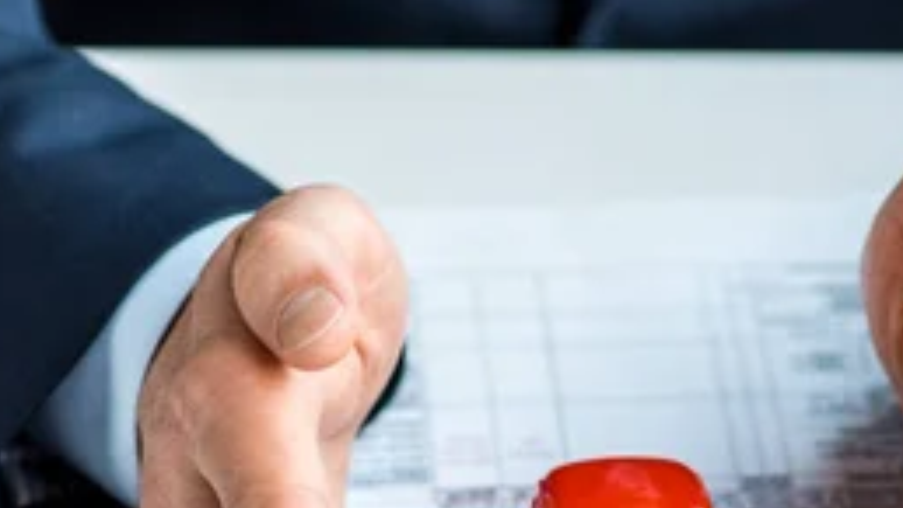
the white shirt cuff seen at column 124, row 369 camera depth (centimetres):
85.0
point column 470, row 197 depth (centimetres):
98.4
closest between point column 456, row 422 and point column 390, row 8:
point column 456, row 422
camera depth of point column 708, row 134 (centimetres):
102.2
